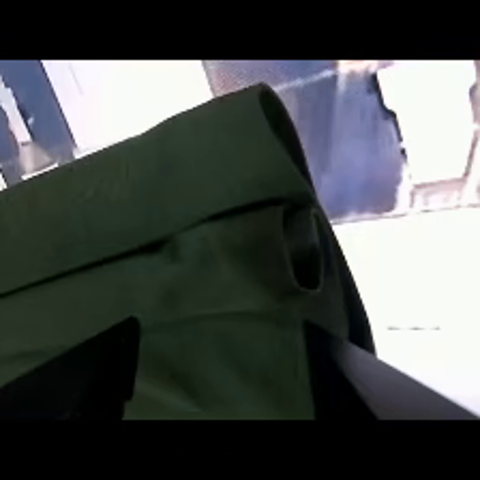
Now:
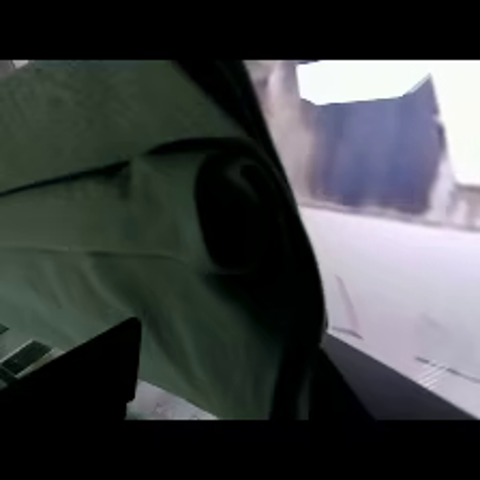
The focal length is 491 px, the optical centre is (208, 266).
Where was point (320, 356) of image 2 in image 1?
on the gripper
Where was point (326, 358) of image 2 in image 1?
on the gripper
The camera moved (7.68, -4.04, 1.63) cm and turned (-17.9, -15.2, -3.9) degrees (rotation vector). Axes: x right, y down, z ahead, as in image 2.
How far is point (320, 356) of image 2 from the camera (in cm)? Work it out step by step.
Match in image 1: it moves with the camera, so can't triangulate
Estimated depth: about 14.5 cm
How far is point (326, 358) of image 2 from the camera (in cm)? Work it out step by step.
Match in image 1: it moves with the camera, so can't triangulate
Estimated depth: about 14.1 cm
